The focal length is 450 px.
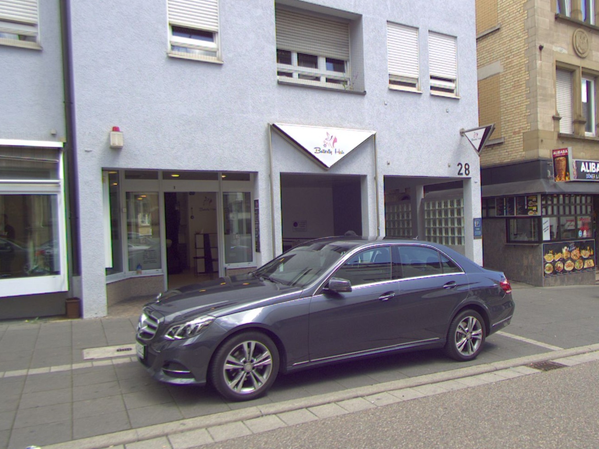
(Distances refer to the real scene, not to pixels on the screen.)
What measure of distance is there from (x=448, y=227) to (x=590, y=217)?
6.09m

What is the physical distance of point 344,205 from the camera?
56.3 feet

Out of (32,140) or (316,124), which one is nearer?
(32,140)

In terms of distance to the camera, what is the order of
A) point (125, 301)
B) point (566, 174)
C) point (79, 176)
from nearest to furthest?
1. point (79, 176)
2. point (125, 301)
3. point (566, 174)

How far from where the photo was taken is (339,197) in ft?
57.1

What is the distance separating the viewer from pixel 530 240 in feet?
41.1

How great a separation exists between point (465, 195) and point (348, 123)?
3849 millimetres

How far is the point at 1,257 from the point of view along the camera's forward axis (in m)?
10.9

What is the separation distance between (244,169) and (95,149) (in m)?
2.53

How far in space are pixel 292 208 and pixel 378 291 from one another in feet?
41.3

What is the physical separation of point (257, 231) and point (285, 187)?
28.0ft

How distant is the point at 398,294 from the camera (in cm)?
500

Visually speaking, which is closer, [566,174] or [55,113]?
[55,113]

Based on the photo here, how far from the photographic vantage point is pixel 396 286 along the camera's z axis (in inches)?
199

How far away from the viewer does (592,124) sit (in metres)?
14.2

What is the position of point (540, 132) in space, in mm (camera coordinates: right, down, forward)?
(7018, -2575, 12705)

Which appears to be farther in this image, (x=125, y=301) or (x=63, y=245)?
(x=125, y=301)

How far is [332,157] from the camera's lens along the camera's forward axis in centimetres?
945

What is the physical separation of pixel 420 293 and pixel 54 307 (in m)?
6.16

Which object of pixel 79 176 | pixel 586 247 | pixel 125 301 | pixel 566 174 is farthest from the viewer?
pixel 586 247

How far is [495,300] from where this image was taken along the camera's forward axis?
5.77 metres

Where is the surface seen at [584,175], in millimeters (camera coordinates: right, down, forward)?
(8745, -1441, 13283)

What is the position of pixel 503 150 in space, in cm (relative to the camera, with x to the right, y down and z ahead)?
(630, -221, 1352)
